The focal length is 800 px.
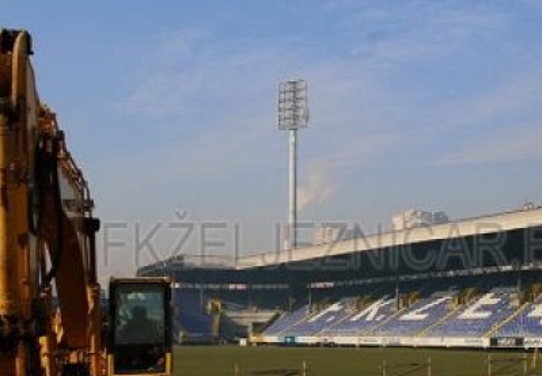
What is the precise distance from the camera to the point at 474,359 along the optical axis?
42345mm

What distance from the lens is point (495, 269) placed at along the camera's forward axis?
69534 mm

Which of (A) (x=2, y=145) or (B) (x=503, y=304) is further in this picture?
(B) (x=503, y=304)

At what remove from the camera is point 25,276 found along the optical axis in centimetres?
712

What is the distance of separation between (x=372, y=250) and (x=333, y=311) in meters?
12.0

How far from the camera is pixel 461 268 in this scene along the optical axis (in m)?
72.2

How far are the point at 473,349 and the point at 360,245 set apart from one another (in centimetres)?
1611

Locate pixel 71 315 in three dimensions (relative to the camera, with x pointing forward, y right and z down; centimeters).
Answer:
(1069, -261, 169)

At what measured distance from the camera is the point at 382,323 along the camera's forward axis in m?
68.3

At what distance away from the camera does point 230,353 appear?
5015cm

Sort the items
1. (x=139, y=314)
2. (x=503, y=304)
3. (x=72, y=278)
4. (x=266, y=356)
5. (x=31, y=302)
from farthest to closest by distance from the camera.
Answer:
(x=503, y=304) → (x=266, y=356) → (x=139, y=314) → (x=72, y=278) → (x=31, y=302)

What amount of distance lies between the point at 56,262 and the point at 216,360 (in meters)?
34.3

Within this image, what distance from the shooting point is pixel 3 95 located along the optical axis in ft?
24.4

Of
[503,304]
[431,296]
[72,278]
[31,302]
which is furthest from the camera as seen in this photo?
[431,296]

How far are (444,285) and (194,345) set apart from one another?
931 inches

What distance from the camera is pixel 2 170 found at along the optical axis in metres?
7.28

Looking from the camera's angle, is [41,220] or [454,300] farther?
[454,300]

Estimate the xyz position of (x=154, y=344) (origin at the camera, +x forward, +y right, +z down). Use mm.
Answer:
(13385, -1940, 2611)

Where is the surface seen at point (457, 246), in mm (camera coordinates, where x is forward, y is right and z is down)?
(64111, 15240, 4769)

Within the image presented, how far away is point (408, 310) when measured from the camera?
69057mm

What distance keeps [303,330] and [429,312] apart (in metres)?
14.9

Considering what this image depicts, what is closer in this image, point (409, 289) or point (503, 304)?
point (503, 304)

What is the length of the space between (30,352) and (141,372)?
627 centimetres
